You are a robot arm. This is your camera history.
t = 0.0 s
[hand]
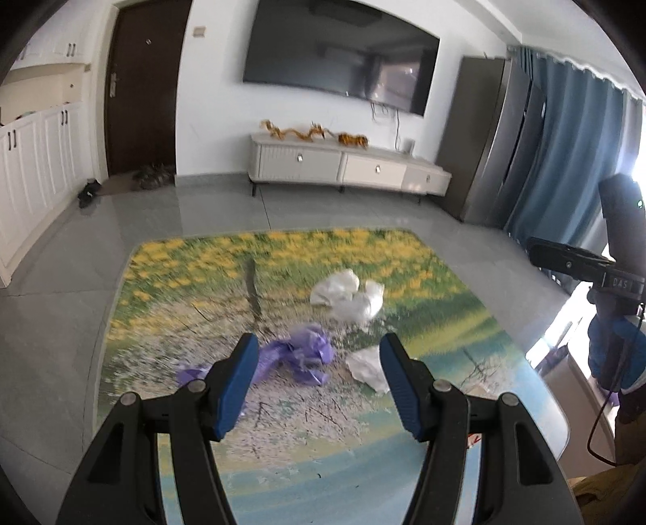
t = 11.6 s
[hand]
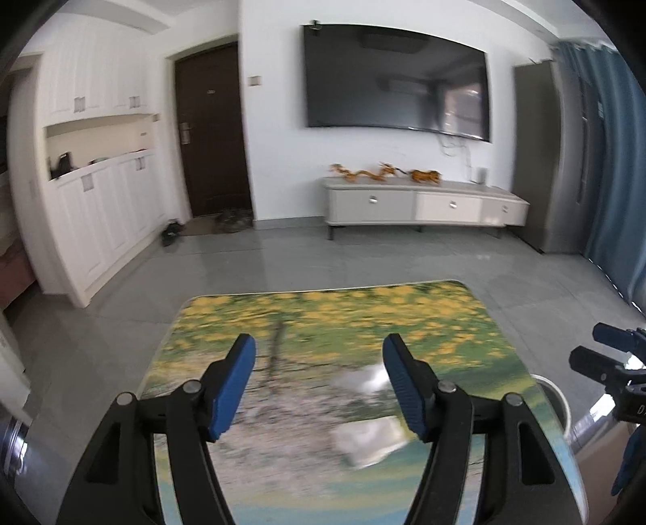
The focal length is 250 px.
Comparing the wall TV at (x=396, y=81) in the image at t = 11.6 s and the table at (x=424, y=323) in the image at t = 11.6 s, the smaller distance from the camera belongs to the table.
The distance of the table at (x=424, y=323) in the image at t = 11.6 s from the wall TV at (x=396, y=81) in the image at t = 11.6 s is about 72.4 inches.
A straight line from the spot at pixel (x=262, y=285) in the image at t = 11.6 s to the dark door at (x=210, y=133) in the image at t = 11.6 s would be 74.9 inches long.
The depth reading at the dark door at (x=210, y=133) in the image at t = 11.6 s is 83.6 inches.
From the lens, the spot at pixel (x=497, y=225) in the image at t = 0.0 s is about 88.9 inches away.
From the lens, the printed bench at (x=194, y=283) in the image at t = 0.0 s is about 12.6 inches away.
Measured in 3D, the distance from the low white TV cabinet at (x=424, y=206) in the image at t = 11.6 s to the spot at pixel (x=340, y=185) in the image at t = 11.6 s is 24.9 inches.
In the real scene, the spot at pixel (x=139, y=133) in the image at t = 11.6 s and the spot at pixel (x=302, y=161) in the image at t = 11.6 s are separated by 75.9 inches, point to point.
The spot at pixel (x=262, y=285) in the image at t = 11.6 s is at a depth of 53.0 inches.
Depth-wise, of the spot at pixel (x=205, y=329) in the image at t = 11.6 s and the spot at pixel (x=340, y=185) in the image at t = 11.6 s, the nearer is the spot at pixel (x=205, y=329) in the image at t = 11.6 s.
